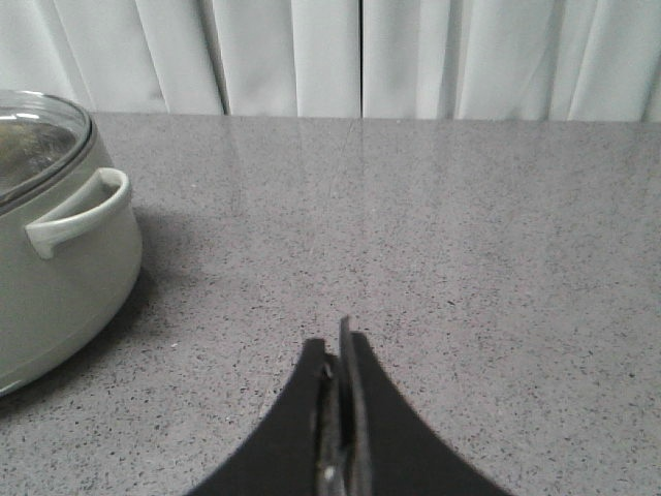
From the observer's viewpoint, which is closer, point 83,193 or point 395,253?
point 83,193

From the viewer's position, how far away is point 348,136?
2.156 feet

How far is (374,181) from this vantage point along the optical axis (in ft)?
1.84

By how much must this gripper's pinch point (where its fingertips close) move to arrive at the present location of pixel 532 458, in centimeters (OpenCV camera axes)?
(11.4, 9.5, 17.6)

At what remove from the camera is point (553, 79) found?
2.083 feet

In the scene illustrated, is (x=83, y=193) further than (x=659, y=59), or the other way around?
(x=659, y=59)

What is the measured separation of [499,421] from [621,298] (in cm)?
15.9

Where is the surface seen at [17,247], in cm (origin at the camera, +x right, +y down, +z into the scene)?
(-17.6, 0.6, 29.1)

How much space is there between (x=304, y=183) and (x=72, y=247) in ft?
0.94

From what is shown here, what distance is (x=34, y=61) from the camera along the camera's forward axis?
2.413ft

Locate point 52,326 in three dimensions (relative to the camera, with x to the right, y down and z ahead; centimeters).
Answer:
(-17.3, 5.6, 32.2)

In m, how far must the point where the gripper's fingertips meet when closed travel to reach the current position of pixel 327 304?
0.29

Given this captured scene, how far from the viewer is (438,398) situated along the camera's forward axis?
12.91 inches

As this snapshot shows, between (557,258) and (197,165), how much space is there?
1.331 feet

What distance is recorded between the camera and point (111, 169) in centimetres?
34.1

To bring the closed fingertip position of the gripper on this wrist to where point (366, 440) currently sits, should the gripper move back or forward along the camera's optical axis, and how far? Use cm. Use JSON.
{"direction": "back", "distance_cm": 4.3}

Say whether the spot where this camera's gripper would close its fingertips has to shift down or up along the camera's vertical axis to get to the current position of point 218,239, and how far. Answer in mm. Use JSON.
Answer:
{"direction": "up", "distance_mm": 29}

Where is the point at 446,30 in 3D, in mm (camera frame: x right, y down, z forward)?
(142, -245, 610)

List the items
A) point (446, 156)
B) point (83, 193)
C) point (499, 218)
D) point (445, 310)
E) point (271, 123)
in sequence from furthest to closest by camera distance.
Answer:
point (271, 123) → point (446, 156) → point (499, 218) → point (445, 310) → point (83, 193)

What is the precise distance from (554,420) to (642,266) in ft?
0.61

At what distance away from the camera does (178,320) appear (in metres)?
0.40

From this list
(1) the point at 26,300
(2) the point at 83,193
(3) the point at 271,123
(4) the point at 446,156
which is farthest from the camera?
(3) the point at 271,123

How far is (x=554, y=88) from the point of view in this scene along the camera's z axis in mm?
642

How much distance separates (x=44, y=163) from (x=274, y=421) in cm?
41.4

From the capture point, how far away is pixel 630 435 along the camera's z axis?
0.30 meters

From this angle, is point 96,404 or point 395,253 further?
point 395,253

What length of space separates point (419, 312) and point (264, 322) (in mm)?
119
